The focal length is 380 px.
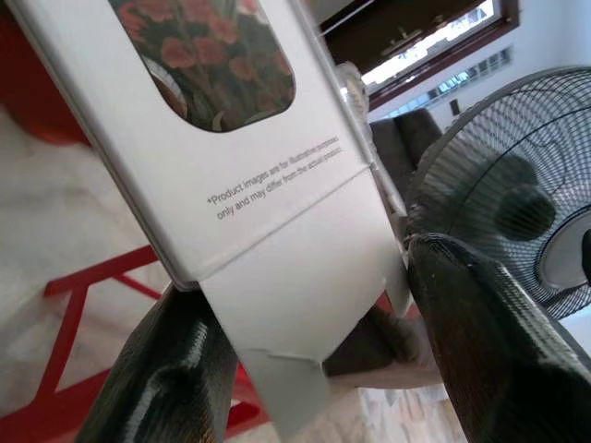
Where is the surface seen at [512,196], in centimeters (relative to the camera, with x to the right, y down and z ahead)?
(23.8, -2.8, 41.8)

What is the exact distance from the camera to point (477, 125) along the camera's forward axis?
1.307 feet

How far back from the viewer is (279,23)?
10.0cm

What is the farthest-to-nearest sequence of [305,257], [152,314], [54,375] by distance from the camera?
[54,375] → [305,257] → [152,314]

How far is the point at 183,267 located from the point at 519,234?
0.45 m

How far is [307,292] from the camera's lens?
8.2cm

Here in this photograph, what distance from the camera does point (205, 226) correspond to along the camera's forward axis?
0.07 m

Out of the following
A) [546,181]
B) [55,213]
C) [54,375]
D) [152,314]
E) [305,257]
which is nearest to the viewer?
[152,314]

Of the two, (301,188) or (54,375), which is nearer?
(301,188)

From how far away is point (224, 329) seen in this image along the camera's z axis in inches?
2.67

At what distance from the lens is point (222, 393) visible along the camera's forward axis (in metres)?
0.07

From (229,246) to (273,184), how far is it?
0.063ft

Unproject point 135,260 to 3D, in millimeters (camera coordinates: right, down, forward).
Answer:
(-318, 77, 727)

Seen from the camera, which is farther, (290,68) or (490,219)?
(490,219)

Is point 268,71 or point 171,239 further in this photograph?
point 268,71

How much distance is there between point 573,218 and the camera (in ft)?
1.33

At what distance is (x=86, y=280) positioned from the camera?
76.0cm

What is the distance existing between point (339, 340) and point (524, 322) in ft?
0.13

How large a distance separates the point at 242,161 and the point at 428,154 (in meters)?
0.38

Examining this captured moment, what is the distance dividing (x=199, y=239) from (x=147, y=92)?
2.8cm

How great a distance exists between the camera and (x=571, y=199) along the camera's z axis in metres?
0.40

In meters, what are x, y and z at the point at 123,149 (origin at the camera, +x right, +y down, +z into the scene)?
(-0.029, -0.012, 0.062)
